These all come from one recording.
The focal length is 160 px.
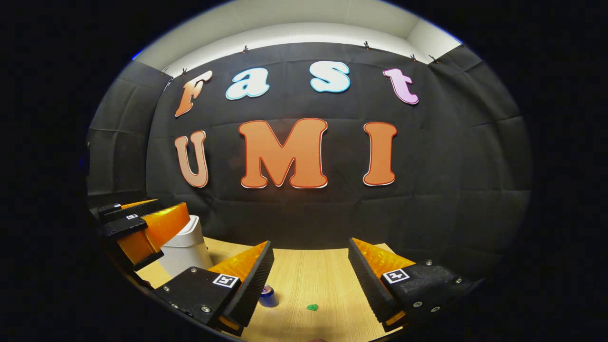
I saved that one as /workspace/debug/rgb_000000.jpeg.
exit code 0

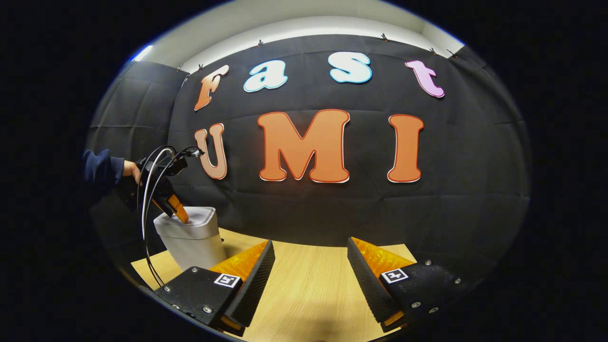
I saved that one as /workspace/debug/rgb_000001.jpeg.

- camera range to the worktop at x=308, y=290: 14.2 inches
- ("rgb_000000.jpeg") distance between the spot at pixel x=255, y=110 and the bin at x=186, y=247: 24.5 inches
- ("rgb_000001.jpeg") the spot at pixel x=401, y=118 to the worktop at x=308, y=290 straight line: 30.3 inches
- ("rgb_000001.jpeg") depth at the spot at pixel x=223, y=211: 28.3 inches
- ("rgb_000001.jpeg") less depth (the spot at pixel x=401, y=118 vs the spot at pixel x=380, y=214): The spot at pixel x=401, y=118
